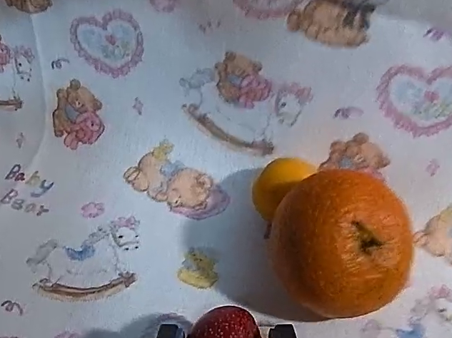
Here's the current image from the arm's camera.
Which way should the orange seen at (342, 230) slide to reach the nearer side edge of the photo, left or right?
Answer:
Right.
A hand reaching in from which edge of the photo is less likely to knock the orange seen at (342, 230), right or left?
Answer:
Left.
